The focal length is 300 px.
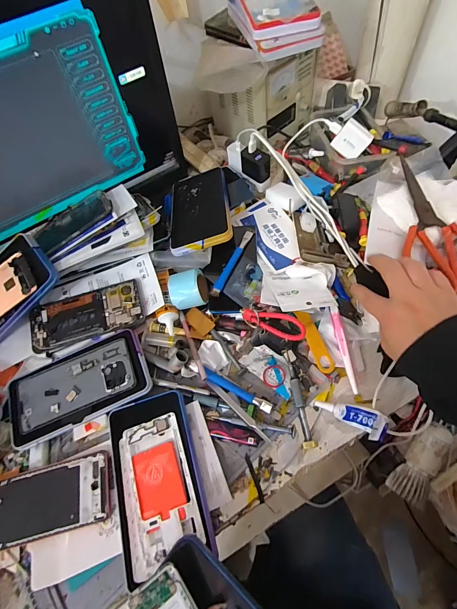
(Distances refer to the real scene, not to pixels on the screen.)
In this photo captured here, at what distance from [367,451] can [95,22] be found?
2.400 ft

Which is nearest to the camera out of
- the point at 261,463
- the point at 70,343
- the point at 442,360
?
the point at 442,360

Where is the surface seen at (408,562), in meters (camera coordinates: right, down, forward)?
(0.530, 0.759, 0.899)

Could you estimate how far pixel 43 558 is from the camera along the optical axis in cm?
34.3

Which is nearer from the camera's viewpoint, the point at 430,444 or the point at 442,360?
the point at 442,360

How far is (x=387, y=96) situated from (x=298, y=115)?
261 mm

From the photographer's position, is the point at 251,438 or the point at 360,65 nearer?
the point at 251,438

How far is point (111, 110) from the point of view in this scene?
1.374 ft

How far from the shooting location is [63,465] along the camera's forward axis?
0.383 metres

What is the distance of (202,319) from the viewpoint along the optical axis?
1.471 ft

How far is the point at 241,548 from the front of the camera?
507 mm

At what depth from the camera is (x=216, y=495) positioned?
0.351 metres

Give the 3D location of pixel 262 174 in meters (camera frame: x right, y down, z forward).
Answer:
(0.060, -0.230, 0.530)

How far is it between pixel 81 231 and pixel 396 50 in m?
0.727

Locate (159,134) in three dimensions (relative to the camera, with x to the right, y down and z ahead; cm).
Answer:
(-11.1, -27.3, 48.2)

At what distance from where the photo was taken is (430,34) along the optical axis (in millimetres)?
670

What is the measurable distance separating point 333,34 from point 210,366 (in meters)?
0.802

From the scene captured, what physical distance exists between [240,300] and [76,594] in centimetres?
38.7

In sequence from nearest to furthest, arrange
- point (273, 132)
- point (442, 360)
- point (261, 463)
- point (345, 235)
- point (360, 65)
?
point (442, 360)
point (261, 463)
point (345, 235)
point (273, 132)
point (360, 65)

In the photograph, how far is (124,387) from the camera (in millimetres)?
405

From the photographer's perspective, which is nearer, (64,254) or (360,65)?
(64,254)

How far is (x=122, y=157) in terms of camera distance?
0.477 metres

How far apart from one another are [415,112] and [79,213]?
0.602m
